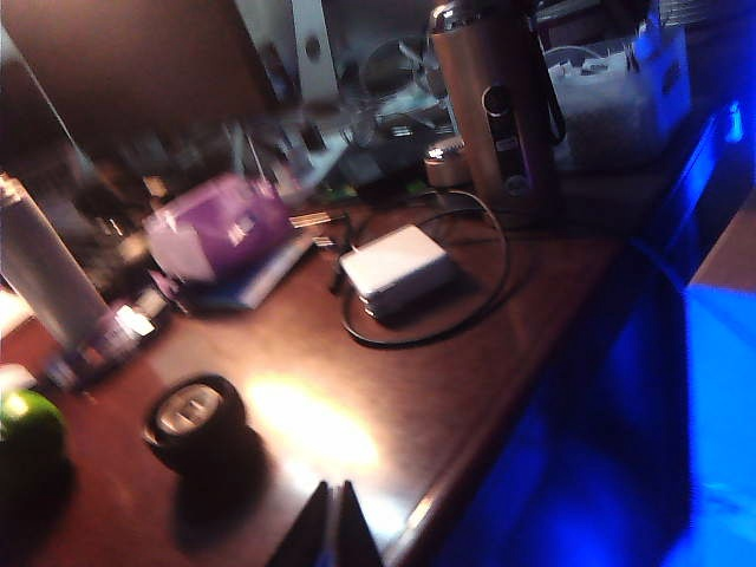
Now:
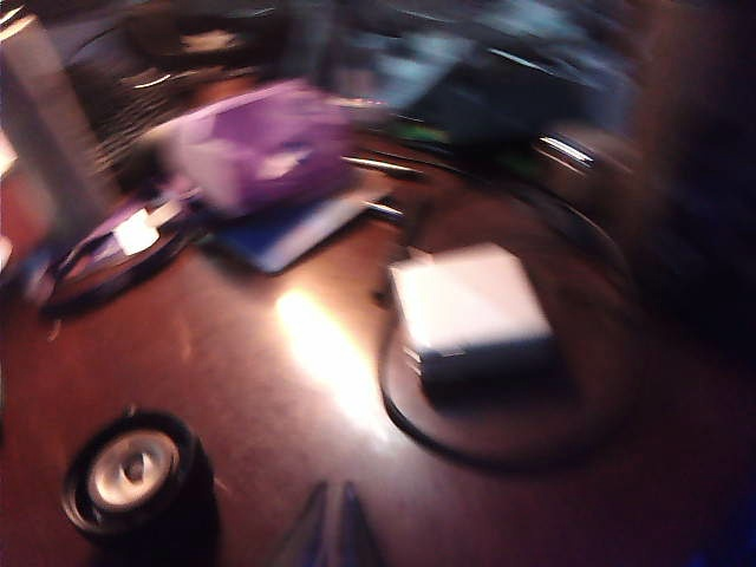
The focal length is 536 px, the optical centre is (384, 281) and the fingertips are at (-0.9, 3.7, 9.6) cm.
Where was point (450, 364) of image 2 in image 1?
[388, 297]
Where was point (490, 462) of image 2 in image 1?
[433, 338]
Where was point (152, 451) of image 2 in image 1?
[199, 399]
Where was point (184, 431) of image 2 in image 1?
[222, 380]
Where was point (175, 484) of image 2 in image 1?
[221, 406]
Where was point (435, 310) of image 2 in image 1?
[371, 270]
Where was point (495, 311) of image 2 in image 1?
[410, 256]
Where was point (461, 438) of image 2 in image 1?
[412, 335]
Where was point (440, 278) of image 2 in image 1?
[371, 254]
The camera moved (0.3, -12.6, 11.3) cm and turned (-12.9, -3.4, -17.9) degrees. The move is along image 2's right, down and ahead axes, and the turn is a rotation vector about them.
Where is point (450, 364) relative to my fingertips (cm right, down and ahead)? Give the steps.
In image 1: (388, 297)
Lens distortion: small
Corrected for the turn = (388, 297) rotated by (12.9, 3.4, 17.9) degrees = (434, 182)
Shift in y = 182 − 364 = -182 px
Pixels from centre = 182 − 281 = -99 px
Depth = (focal length × move down − pixels from centre × move ahead) / shift = (536 × (-12.6) − (-99) × 11.3) / (-182) = (-6753.6 − (-1118.7)) / (-182) = -5634.9 / (-182) = 31.0 cm
Right of the camera = (x − centre x) × depth / focal length = (450 − 384) × 31.0 / 536 = 3.8 cm
Down from the camera = (y − centre y) × depth / focal length = (364 − 281) × 31.0 / 536 = 4.8 cm
From the fingertips = (right, down, depth) − fingertips = (3.8, 4.8, 31.0) − (-0.9, 3.7, 9.6) = (4.7, 1.1, 21.4) cm
Is that point where the fingertips would close? no
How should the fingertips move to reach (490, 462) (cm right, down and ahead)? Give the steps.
In image 1: (433, 338)
Lens distortion: small
Corrected for the turn = (433, 338) rotated by (12.9, 3.4, 17.9) degrees = (464, 236)
Shift in y = 236 − 462 = -226 px
Pixels from centre = 236 − 281 = -45 px
Depth = (focal length × move down − pixels from centre × move ahead) / shift = (536 × (-12.6) − (-45) × 11.3) / (-226) = (-6753.6 − (-508.5)) / (-226) = -6245.1 / (-226) = 27.6 cm
Right of the camera = (x − centre x) × depth / focal length = (490 − 384) × 27.6 / 536 = 5.5 cm
Down from the camera = (y − centre y) × depth / focal length = (462 − 281) × 27.6 / 536 = 9.3 cm
From the fingertips = (right, down, depth) − fingertips = (5.5, 9.3, 27.6) − (-0.9, 3.7, 9.6) = (6.4, 5.6, 18.0) cm
Is that point where the fingertips would close? no
